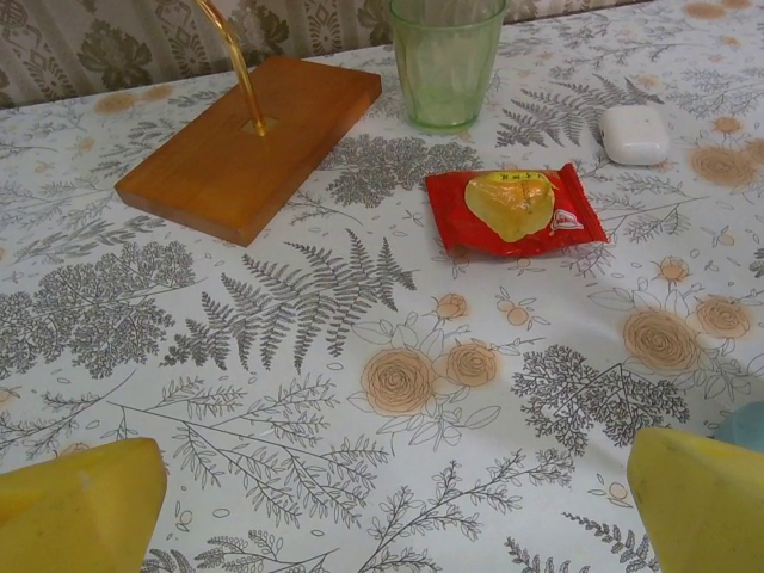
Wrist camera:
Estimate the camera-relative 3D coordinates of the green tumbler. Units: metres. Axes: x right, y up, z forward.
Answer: (0.042, 0.161, 0.330)
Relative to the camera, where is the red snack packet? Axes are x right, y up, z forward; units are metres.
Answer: (0.085, 0.049, 0.305)
